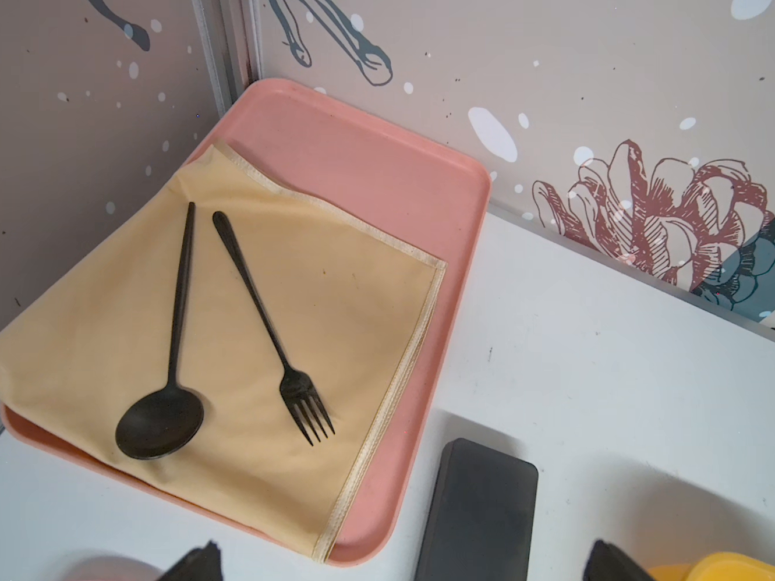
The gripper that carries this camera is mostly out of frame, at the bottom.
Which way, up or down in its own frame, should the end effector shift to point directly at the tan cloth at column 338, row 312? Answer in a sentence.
In the gripper's own frame, the vertical direction toward the tan cloth at column 338, row 312 is down.
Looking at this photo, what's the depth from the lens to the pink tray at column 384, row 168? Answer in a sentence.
Along the camera's viewing axis, the pink tray at column 384, row 168 is 40.6 centimeters out.
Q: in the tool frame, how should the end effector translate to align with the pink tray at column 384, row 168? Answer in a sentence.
Pointing the fingers straight at the pink tray at column 384, row 168 calls for a shift of 2.1 centimeters left and 5.3 centimeters up.
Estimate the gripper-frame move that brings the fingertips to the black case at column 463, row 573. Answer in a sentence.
The fingertips will meet the black case at column 463, row 573 after a gripper-frame move of 3.8 centimeters right, 15.1 centimeters down and 9.9 centimeters forward.
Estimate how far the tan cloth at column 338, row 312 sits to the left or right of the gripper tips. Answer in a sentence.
The arm's lateral step to align the jaws with the tan cloth at column 338, row 312 is 5.5 centimeters left.
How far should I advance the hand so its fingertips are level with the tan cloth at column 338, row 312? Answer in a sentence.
The forward distance from the fingertips along the approach axis to the tan cloth at column 338, row 312 is 23.8 centimeters.
